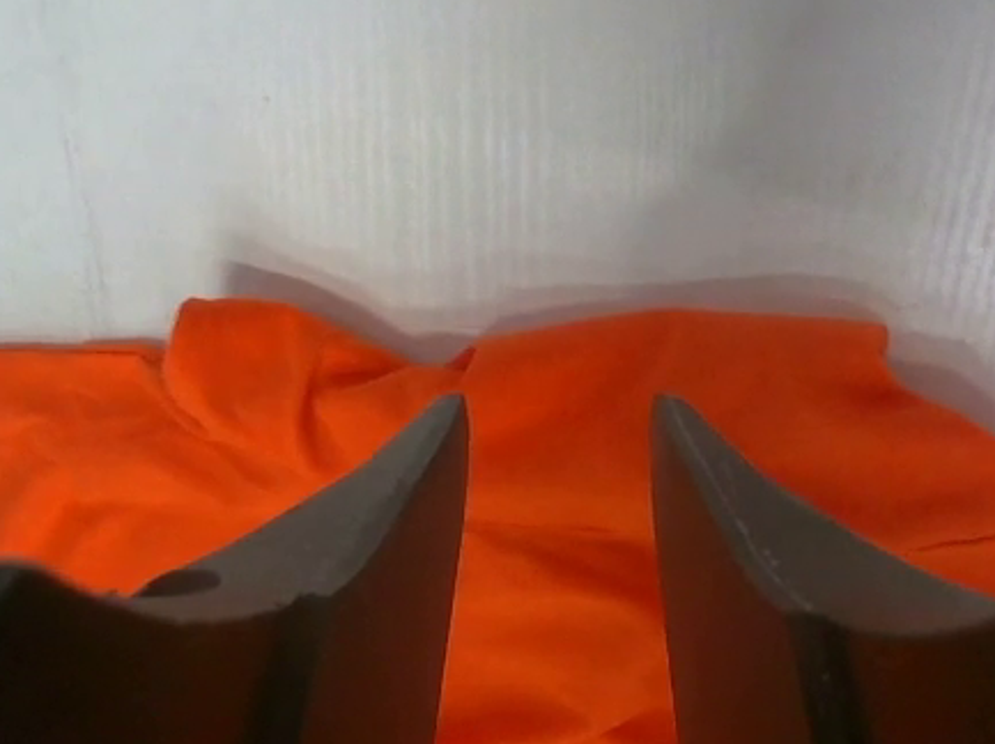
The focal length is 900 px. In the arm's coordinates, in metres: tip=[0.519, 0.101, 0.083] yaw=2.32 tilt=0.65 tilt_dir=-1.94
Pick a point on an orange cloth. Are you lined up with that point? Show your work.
Orange cloth: at (5, 451)
Where the gripper would land if lowered straight down: (641, 320)
Gap right in the image: about -0.225 m
Gap up in the image: about -0.071 m
Image right, in the arm's axes = (cos(yaw), sin(yaw)) = (cos(2.32), sin(2.32)) = (-0.681, 0.732)
Image up, in the arm's axes = (-sin(yaw), cos(yaw)) = (-0.732, -0.681)
Move = gap right * image right + gap up * image up = -0.225 * (-0.681, 0.732) + (-0.071) * (-0.732, -0.681) = (0.205, -0.116) m
Goal = tip + move = (0.519, 0.101) + (0.205, -0.116) = (0.724, -0.015) m
Length of the move = sqrt(0.205^2 + (-0.116)^2) = 0.236 m
Lined up (within 0.02 m)? 0.236 >= 0.02, so no
